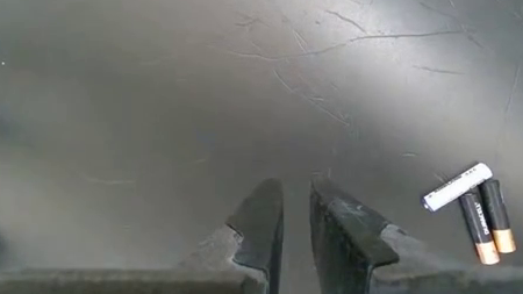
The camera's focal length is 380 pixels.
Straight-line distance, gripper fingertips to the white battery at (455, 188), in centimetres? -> 17.2 cm
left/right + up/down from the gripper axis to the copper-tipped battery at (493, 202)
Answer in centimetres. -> right by 13.7 cm, then down by 6.7 cm
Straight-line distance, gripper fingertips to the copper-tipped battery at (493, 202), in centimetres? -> 18.6 cm
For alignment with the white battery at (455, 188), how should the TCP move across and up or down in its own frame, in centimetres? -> right by 11.5 cm, then down by 6.1 cm
